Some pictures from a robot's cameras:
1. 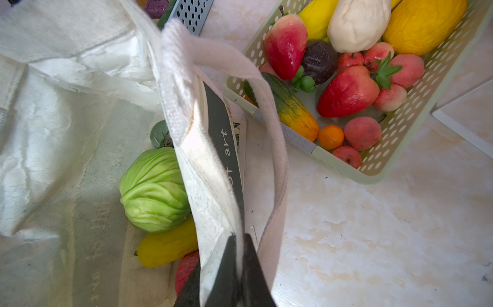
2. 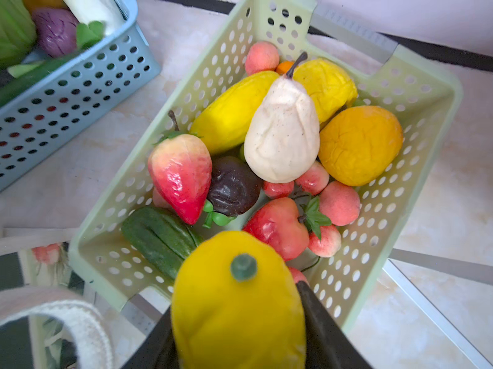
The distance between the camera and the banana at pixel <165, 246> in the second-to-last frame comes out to 222 mm.
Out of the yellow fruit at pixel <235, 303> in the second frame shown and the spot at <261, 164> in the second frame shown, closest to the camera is the yellow fruit at pixel <235, 303> in the second frame shown.
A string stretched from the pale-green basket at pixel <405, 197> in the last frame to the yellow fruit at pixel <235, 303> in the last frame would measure 164 mm.
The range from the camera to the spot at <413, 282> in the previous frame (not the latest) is 202 mm.
